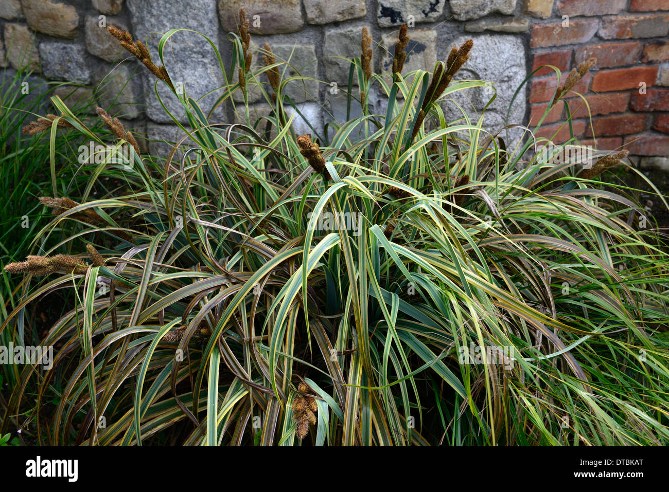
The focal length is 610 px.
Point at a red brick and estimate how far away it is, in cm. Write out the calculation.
Location: (562, 33)
Opposite edges: (531, 38), (597, 28)
Apparent span = sqrt((597 - 531)**2 + (38 - 28)**2) = 67 px
Physical span ~ 21.2 cm
Depth = focal length * physical span / apparent span = 610 * 21.2 / 67 = 193.0 cm
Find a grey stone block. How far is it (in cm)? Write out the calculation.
Location: (64, 61)
Opposite edges: (39, 47), (90, 75)
Apparent span = sqrt((90 - 39)**2 + (75 - 47)**2) = 58 px
Physical span ~ 18.3 cm
Depth = focal length * physical span / apparent span = 610 * 18.3 / 58 = 192.5 cm
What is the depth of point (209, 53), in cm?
187.2
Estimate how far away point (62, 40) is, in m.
1.916
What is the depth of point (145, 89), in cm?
191.4
